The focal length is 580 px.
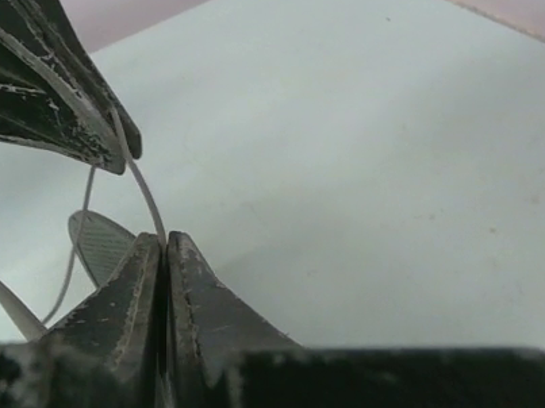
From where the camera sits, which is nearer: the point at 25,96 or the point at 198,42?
the point at 25,96

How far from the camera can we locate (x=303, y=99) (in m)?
0.666

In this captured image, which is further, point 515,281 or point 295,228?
point 295,228

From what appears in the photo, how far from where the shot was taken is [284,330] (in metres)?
0.472

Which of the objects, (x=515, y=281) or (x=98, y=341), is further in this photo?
(x=515, y=281)

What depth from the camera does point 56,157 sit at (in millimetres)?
631

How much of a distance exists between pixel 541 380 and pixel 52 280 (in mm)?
530

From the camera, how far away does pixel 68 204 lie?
1.901 feet

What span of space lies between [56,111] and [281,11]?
0.658 meters

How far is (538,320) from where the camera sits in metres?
0.469

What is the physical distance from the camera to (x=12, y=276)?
0.522m

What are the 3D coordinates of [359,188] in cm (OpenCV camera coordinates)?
(7.8, -1.5, 56.9)

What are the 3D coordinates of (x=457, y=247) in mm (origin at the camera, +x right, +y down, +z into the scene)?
(149, 35, 516)

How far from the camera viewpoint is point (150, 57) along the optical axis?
753mm

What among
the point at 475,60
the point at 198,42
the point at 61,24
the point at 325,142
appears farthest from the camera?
the point at 198,42

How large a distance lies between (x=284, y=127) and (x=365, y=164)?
0.098 metres

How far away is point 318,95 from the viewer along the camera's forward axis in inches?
26.32

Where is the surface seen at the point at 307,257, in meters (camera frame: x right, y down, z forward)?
(0.028, 0.046, 0.519)

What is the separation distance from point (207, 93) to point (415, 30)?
0.267 metres

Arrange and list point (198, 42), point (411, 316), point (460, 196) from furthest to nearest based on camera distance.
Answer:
1. point (198, 42)
2. point (460, 196)
3. point (411, 316)

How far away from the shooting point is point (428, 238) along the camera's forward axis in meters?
0.525

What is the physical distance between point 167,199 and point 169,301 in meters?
0.484

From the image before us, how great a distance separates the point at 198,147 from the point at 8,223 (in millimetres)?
215
